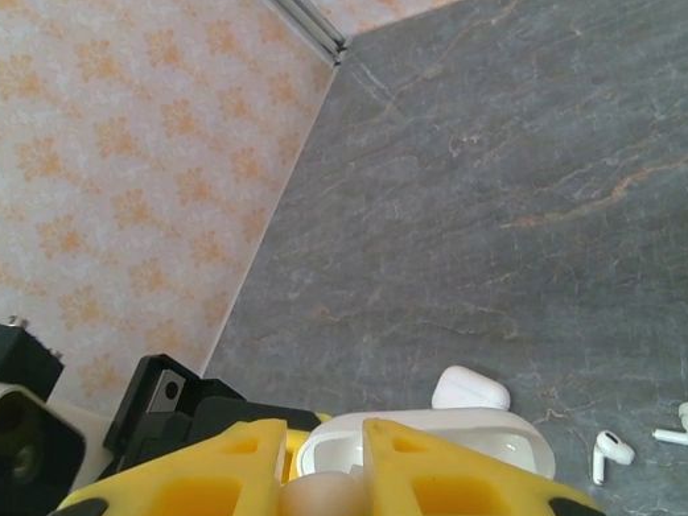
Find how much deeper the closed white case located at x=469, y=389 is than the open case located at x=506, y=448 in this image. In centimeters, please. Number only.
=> 27.9
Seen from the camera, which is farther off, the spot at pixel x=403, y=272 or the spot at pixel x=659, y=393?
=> spot at pixel x=403, y=272
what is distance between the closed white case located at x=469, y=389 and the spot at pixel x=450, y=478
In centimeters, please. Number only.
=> 34.3
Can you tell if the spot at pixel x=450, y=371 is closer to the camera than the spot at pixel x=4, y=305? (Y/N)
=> Y.
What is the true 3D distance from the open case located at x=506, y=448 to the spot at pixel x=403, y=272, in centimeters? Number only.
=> 40.5
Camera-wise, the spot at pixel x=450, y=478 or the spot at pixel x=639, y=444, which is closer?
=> spot at pixel x=450, y=478
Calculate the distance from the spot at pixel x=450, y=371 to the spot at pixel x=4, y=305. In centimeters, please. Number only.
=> 51.5
